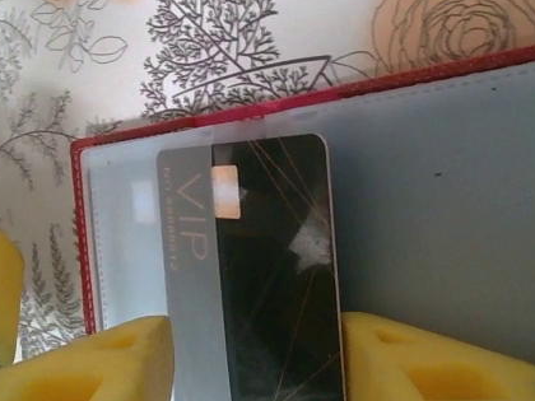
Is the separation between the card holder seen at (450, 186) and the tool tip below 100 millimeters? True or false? True.
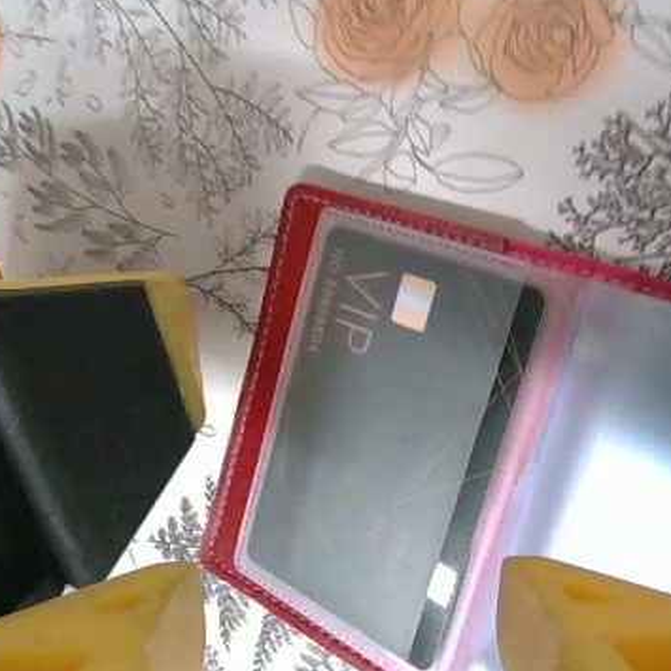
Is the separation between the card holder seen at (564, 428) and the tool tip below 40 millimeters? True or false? False.
